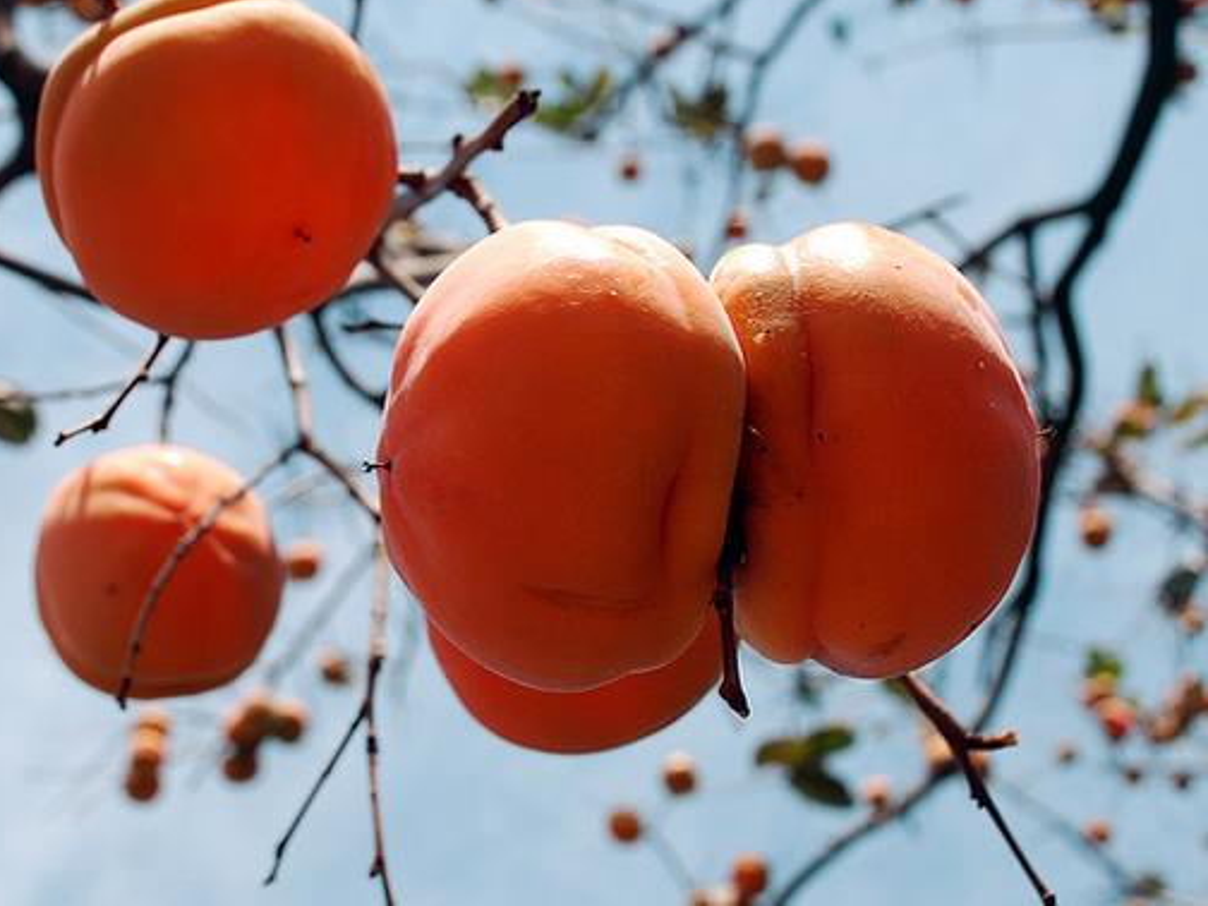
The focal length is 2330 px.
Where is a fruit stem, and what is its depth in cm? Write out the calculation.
Pixel: (727, 617)
Endpoints: (737, 499), (737, 715)
Apparent size = 715 - 499 = 216 px
Actual size ≈ 3.5 cm
Distance = focal length × actual size / apparent size = 2330 × 3.5 / 216 = 37.8 cm
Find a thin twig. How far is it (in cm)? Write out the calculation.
Pixel: (118, 399)
Endpoints: (58, 447), (166, 336)
Apparent size = √((166 - 58)² + (447 - 336)²) = 155 px
Actual size ≈ 3.0 cm
Distance = focal length × actual size / apparent size = 2330 × 3.0 / 155 = 45.1 cm
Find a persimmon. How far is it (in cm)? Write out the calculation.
Pixel: (564, 451)
Endpoints: (550, 686), (574, 226)
Apparent size = √((574 - 550)² + (686 - 226)²) = 461 px
Actual size ≈ 7.3 cm
Distance = focal length × actual size / apparent size = 2330 × 7.3 / 461 = 36.9 cm
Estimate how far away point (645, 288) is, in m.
0.373
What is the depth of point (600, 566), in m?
0.366
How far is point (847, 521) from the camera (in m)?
0.368
